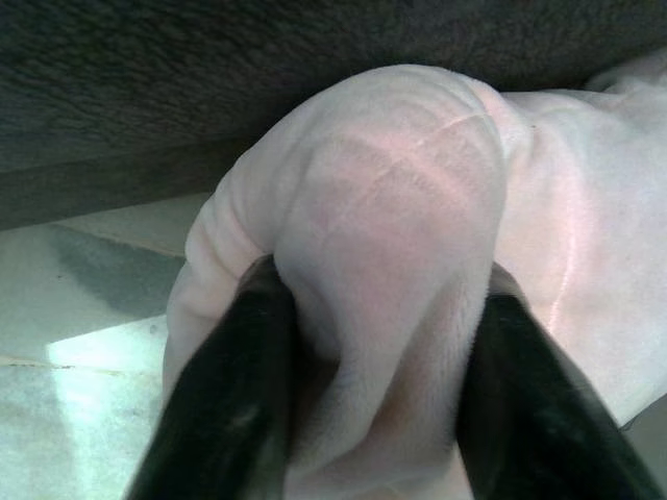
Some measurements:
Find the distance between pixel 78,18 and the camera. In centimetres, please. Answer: ~7.6 centimetres
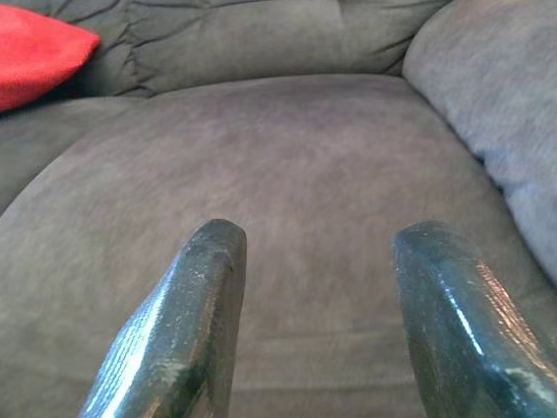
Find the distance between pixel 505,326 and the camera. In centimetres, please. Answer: ~5.8 centimetres
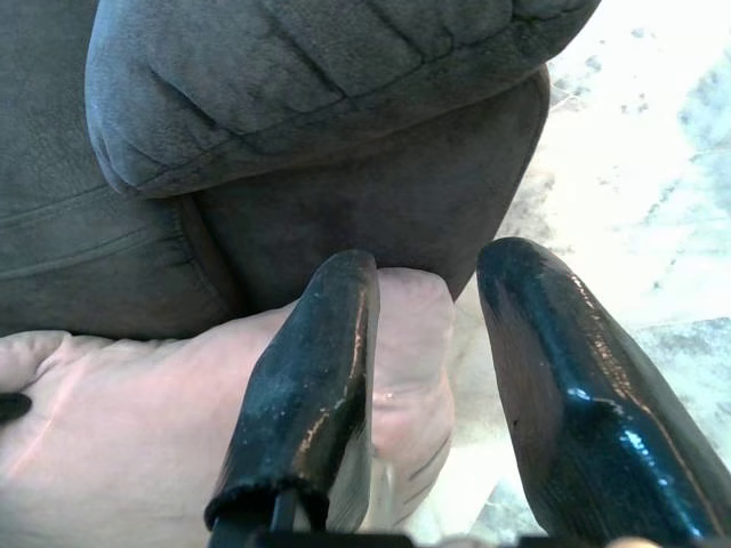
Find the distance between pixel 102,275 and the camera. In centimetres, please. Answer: ~31.3 centimetres
